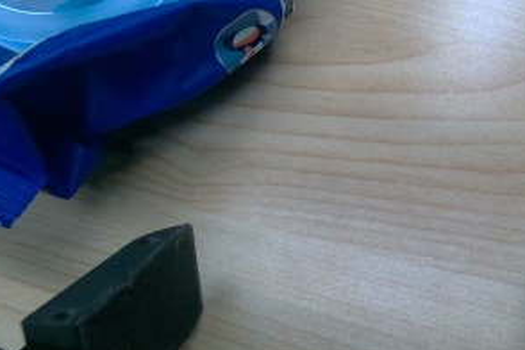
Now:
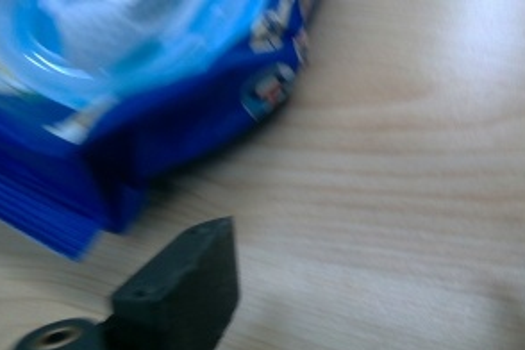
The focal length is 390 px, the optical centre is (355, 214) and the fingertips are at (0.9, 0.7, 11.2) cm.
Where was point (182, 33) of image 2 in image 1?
out of view
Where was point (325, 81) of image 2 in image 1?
[313, 36]
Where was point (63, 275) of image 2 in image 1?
[5, 246]
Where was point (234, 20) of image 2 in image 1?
out of view
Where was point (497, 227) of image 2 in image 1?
[499, 202]
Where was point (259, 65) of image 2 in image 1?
[235, 10]
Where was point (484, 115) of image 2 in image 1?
[487, 79]
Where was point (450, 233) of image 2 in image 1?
[447, 207]
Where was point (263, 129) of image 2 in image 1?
[240, 87]
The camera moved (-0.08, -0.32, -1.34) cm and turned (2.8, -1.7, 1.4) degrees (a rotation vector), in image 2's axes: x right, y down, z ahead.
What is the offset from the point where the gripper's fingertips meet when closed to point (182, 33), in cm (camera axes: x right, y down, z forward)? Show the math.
In image 1: out of view, so can't triangulate
Estimated depth: about 12.0 cm
Right of the camera = (x - centre x) * depth / focal length = (182 - 355) * 12.0 / 390 = -5.3 cm
Down from the camera = (y - centre y) * depth / focal length = (33 - 214) * 12.0 / 390 = -5.6 cm
From the fingertips = (right, down, depth) - fingertips = (-5.3, -5.6, 12.0) - (0.9, 0.7, 11.2) = (-6.2, -6.3, 0.8) cm
Between the fingers? no
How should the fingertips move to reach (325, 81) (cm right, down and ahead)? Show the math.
In image 1: (313, 36)
Lens distortion: small
With the camera's turn undone = (313, 36) rotated by (-2.8, 1.7, -1.4) degrees = (321, 60)
Parallax in y = 60 - 81 = -21 px
Pixels from centre = 60 - 214 = -154 px
Depth = (focal length * move down - pixels from centre * move ahead) / parallax = (390 * (-0.32) - (-154) * (-1.34)) / (-21) = (-124.8 - 206.36) / (-21) = -331.16 / (-21) = 15.8 cm
Right of the camera = (x - centre x) * depth / focal length = (325 - 355) * 15.8 / 390 = -1.2 cm
Down from the camera = (y - centre y) * depth / focal length = (81 - 214) * 15.8 / 390 = -5.4 cm
From the fingertips = (right, down, depth) - fingertips = (-1.2, -5.4, 15.8) - (0.9, 0.7, 11.2) = (-2.1, -6.1, 4.6) cm
Between the fingers? no
